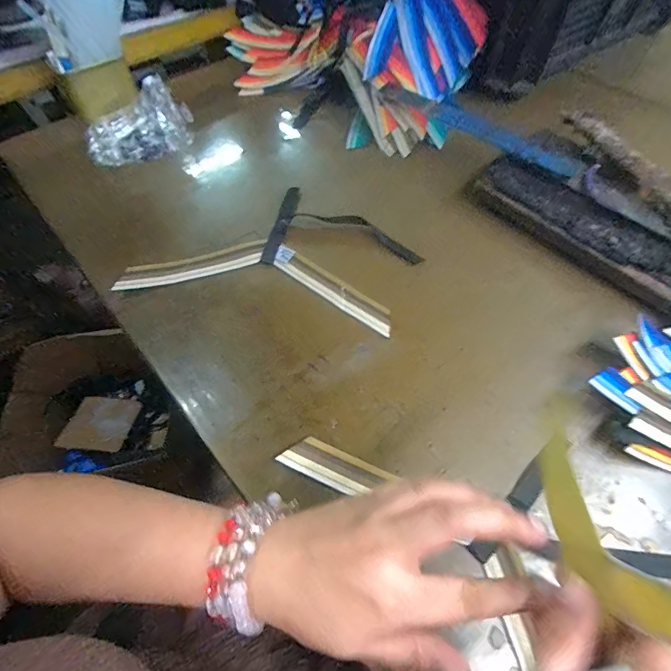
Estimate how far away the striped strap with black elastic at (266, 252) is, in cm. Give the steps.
Edge pixels: (115, 281), (392, 328)
Real size ≈ 35.2 cm
Size in the image = √((392 − 115)² + (328 − 281)²) = 281 px
Focal length ≈ 390 px
Depth = focal length × real size / size in the image = 390 × 35.2 / 281 = 48.9 cm
